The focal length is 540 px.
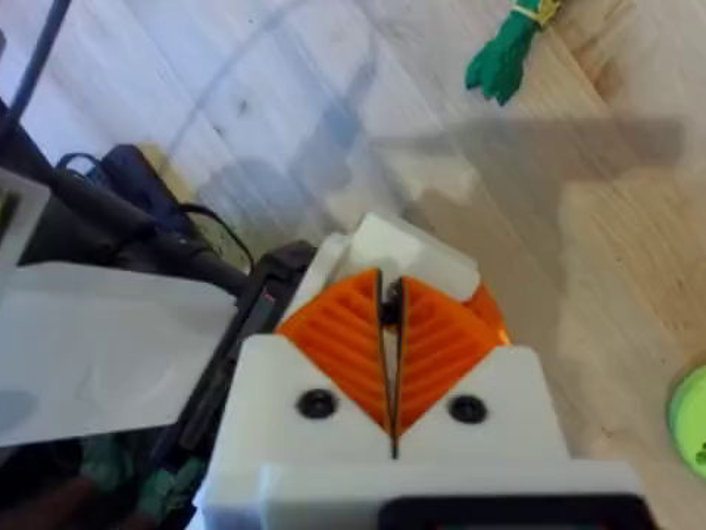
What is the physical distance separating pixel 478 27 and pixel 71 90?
0.308m

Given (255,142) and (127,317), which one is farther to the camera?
(255,142)

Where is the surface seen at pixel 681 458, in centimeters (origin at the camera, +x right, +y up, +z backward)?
(23.3, -13.8, -37.0)

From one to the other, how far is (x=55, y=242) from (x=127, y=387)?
0.190 ft

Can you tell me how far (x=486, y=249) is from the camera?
373 mm

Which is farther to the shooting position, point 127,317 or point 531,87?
point 531,87

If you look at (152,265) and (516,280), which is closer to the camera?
(152,265)

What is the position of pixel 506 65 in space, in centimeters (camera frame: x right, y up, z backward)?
(9.4, 12.2, -32.3)

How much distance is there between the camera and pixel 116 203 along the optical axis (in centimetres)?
24.1

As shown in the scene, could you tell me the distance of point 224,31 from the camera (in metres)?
0.384

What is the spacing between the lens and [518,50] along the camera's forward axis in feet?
1.061

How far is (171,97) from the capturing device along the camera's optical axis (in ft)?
1.327

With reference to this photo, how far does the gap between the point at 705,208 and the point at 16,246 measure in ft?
1.208

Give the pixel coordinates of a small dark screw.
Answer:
[389,301]

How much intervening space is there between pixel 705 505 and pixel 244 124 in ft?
1.413

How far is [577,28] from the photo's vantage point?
0.330m

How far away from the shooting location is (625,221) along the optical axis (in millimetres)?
347

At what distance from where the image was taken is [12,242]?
0.458ft

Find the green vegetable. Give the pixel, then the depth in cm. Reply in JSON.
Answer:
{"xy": [509, 53], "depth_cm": 32.1}
